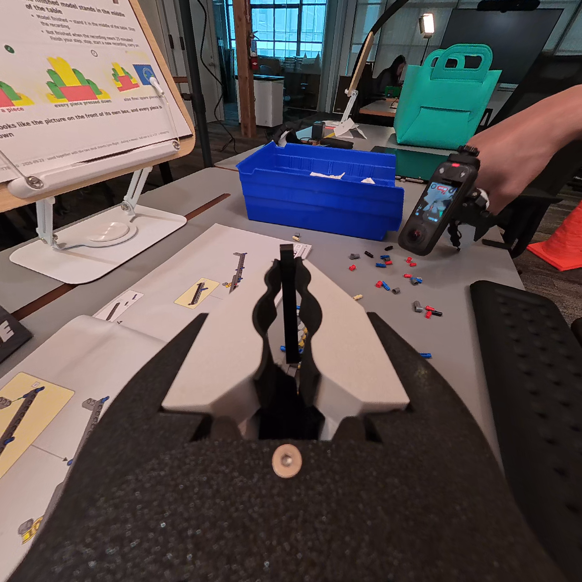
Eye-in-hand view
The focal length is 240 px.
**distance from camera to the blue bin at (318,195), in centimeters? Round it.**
42 centimeters.

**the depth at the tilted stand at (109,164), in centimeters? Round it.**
29 centimeters.

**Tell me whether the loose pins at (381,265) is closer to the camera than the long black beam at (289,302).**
No.

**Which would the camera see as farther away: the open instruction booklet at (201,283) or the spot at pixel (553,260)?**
The spot at pixel (553,260).

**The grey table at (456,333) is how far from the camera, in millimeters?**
296 millimeters.

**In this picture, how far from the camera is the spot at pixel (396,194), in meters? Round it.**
0.38 meters.

